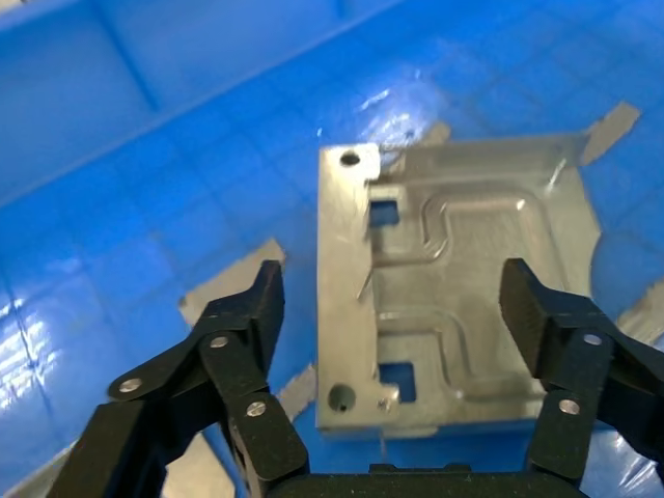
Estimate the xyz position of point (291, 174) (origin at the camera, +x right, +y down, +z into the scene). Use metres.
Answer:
(-0.024, -0.044, 0.268)

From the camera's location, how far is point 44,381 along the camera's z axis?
0.223m

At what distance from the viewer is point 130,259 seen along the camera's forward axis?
25.4 cm

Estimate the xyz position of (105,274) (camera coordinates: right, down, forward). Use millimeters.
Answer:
(-122, 14, 251)

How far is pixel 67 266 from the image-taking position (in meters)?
0.259

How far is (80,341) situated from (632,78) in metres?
0.352

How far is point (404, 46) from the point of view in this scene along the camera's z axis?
0.314 meters

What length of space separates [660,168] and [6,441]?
0.352 metres

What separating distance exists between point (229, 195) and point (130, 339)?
95mm

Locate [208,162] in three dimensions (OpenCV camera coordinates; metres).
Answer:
(-0.076, -0.053, 0.285)

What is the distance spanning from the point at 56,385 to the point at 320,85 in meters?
0.230

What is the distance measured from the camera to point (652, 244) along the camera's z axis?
0.697ft

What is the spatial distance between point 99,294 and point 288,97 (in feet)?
0.550

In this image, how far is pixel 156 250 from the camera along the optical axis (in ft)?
0.833

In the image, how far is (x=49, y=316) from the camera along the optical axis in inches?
9.56

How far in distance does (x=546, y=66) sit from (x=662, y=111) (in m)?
0.074

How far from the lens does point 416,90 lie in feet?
0.951

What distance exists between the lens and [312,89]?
12.01 inches
